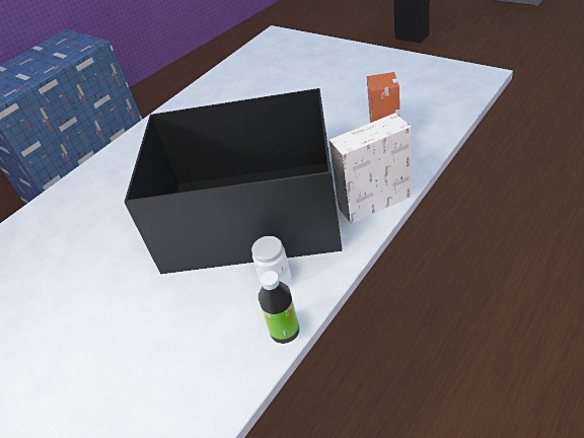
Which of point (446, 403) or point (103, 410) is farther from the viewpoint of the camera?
point (446, 403)

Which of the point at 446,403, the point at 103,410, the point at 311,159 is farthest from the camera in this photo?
the point at 446,403

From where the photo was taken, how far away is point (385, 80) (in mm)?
1230

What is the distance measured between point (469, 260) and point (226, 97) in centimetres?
107.5

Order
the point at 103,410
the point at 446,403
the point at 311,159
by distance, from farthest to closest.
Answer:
the point at 446,403
the point at 311,159
the point at 103,410

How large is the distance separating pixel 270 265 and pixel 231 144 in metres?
0.395

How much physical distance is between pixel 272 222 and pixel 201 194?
0.156 m

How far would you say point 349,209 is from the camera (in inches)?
45.78

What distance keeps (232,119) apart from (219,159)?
128 mm

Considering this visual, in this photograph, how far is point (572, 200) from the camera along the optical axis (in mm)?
2132

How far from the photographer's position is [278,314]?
0.945 m

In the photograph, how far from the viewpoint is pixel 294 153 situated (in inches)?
52.22

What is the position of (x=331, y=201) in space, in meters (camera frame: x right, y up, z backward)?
(0.075, 0.035, -1.040)

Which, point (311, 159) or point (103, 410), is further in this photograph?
point (311, 159)

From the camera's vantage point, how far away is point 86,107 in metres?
2.326

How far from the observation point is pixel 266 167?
4.449 ft

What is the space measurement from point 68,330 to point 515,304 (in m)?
1.426

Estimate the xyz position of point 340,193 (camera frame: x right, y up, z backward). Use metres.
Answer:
(0.105, 0.058, -1.175)

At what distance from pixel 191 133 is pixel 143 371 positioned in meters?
0.554

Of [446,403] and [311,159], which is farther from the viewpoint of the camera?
[446,403]

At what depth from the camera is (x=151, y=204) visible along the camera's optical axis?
40.59 inches

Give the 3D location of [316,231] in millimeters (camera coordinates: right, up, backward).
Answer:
(50, -25, -1099)

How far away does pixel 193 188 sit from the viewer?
136.5 cm
